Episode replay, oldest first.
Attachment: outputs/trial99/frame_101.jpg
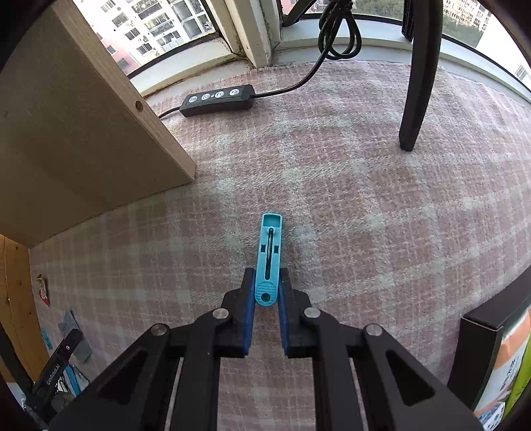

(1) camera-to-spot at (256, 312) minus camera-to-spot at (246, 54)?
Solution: -2.1 cm
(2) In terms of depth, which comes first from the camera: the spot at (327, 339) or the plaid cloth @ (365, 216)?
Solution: the spot at (327, 339)
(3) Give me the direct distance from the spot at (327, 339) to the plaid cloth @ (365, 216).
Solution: 8.6 cm
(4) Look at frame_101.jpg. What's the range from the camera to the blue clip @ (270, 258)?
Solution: 11.9 cm
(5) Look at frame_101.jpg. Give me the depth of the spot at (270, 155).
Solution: 14.1 cm
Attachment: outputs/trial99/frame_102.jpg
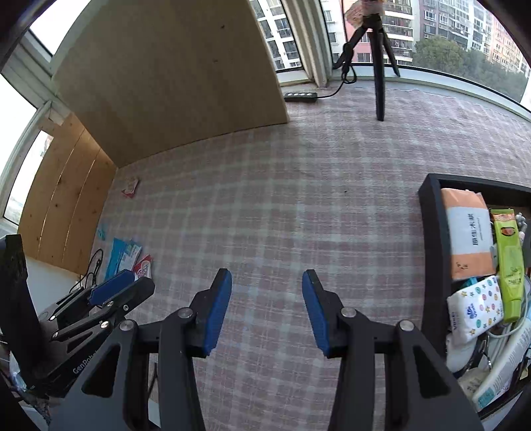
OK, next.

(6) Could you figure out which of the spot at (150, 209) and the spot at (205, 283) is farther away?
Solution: the spot at (150, 209)
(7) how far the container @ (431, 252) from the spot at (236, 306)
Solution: 26.0 cm
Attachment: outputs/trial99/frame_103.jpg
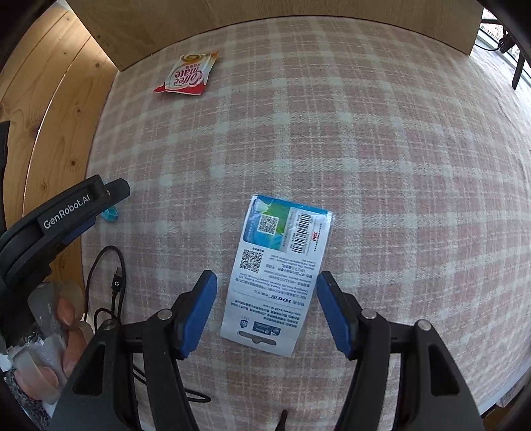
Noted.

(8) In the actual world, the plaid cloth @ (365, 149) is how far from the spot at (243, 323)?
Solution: 15.9 cm
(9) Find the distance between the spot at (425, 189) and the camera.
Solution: 12.5 cm
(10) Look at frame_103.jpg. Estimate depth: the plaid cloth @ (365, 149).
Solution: 13.6 cm
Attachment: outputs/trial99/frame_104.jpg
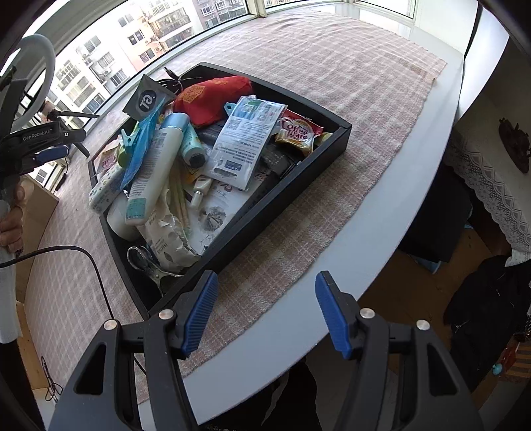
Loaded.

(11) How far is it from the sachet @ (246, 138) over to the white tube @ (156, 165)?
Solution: 9.7 cm
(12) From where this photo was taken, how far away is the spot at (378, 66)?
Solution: 29.4 cm
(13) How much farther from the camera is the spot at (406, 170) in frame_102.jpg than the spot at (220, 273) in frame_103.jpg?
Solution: 9.7 cm
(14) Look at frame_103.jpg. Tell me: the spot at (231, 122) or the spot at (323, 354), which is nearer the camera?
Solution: the spot at (323, 354)
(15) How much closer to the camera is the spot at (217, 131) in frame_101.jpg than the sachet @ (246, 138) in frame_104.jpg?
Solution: 4.9 cm
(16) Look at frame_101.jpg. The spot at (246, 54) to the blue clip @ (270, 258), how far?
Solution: 18.7 cm
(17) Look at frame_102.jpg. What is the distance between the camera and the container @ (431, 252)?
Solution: 18.1 cm
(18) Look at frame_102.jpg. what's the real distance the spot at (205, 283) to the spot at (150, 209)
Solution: 23.0 cm
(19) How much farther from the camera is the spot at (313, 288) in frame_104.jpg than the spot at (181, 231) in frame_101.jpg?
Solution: 5.7 cm
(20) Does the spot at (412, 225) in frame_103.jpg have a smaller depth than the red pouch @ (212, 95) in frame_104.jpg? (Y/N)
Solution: Y
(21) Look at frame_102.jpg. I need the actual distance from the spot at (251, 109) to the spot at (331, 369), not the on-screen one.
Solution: 42.3 cm
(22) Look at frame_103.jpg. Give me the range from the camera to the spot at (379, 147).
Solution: 13.4 cm
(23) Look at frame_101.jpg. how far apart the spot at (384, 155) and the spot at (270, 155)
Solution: 8.5 cm
